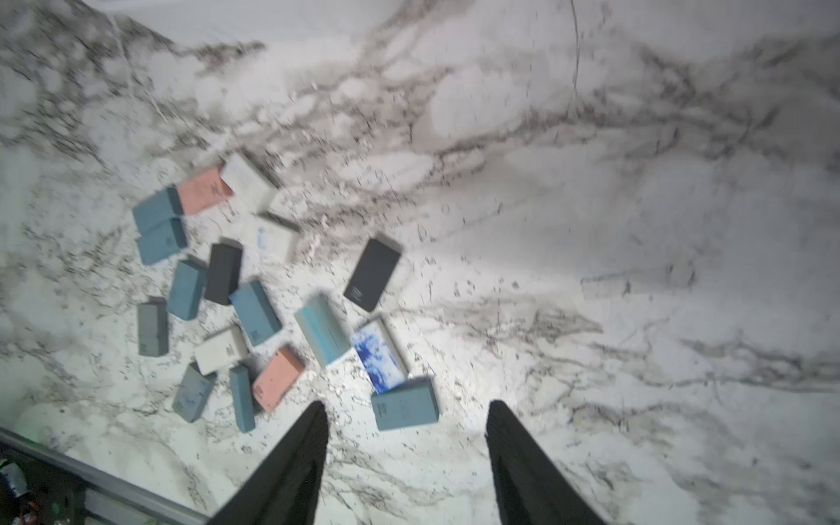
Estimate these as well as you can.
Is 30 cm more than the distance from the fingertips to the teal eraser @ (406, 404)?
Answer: yes
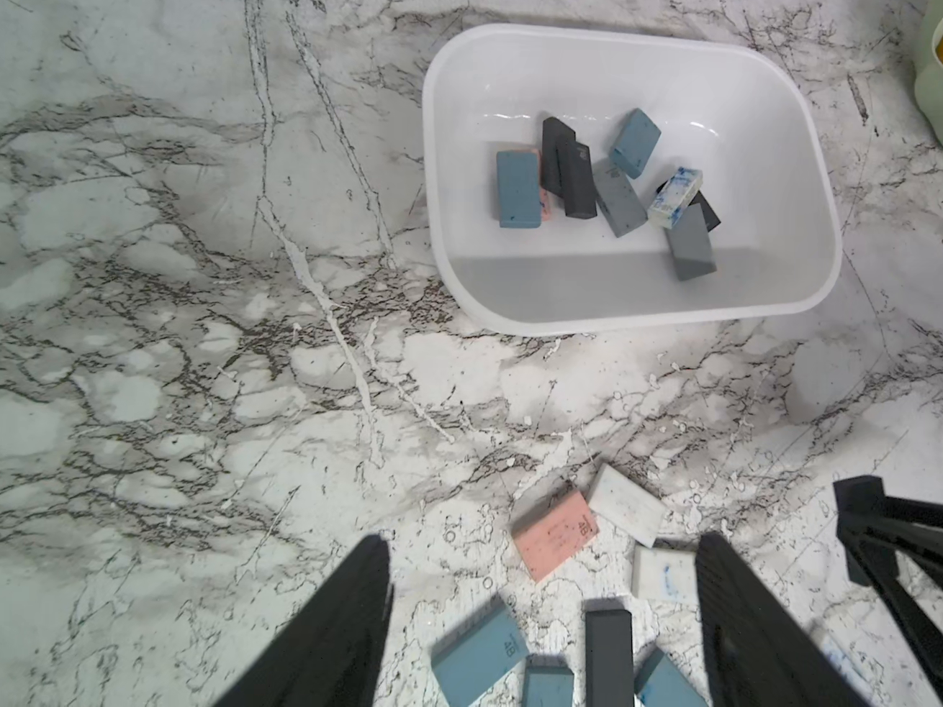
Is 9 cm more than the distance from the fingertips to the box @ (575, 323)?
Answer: no
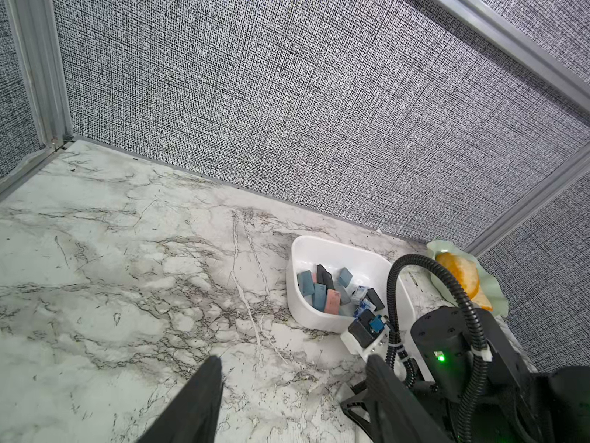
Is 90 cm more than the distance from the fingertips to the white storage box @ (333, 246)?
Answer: yes
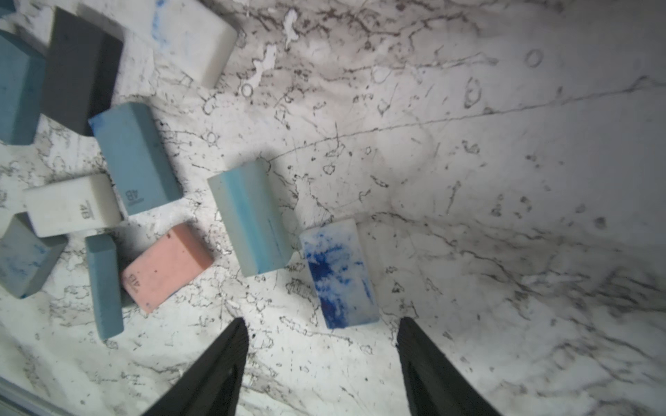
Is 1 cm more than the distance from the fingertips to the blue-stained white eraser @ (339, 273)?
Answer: no
